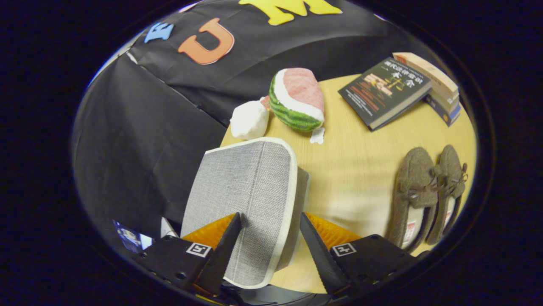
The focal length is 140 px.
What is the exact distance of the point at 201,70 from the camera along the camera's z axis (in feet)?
1.758

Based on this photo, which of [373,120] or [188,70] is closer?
[373,120]

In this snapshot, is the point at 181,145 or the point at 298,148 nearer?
the point at 298,148

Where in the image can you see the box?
[250,191]

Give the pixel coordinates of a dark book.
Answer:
(384, 91)

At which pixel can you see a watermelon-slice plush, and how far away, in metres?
(297,98), 0.303 metres

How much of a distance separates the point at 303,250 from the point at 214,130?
3.300 ft

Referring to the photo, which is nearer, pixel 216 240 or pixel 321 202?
pixel 216 240

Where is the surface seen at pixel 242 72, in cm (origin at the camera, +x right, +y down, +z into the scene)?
(-17.3, -49.1, 56.5)

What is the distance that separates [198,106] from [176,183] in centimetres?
65.7

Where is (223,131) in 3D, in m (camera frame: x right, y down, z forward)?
(-0.408, -0.211, 1.003)

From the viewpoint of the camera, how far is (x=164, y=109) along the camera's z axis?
0.623 m

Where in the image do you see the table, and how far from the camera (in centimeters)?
[356,170], 25.4 centimeters

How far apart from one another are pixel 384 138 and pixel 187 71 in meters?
0.983

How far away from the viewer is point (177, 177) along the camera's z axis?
77.8cm

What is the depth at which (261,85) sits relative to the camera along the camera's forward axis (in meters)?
0.640

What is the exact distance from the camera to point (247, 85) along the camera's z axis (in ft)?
2.134

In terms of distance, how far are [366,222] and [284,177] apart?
0.682 feet

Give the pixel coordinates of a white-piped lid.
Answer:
[237,179]

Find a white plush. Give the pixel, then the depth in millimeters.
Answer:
(249,119), 417 millimeters

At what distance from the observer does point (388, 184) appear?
0.196 meters

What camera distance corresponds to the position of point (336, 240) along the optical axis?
7.9 centimetres

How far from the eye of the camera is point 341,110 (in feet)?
1.154
